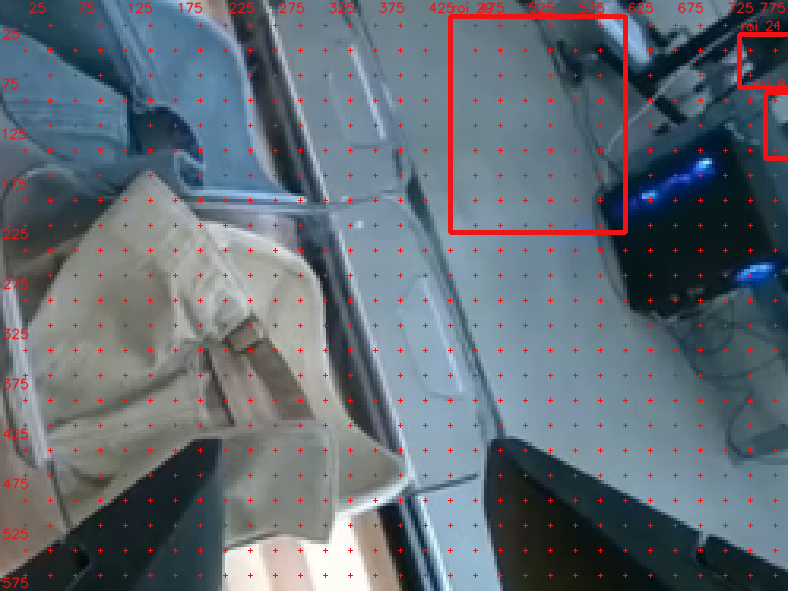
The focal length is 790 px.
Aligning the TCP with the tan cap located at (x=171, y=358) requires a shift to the left.
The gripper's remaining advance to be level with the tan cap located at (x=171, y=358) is 27 cm.
